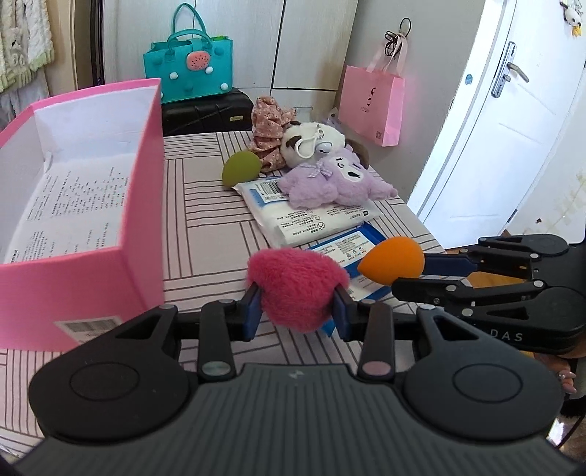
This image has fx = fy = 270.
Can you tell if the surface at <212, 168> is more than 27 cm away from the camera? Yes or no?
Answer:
Yes
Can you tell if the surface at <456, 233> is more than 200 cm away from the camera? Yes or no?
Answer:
No
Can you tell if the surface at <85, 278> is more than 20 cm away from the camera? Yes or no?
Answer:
No
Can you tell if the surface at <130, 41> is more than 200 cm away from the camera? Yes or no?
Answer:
No
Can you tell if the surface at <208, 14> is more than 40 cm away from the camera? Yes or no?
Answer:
Yes
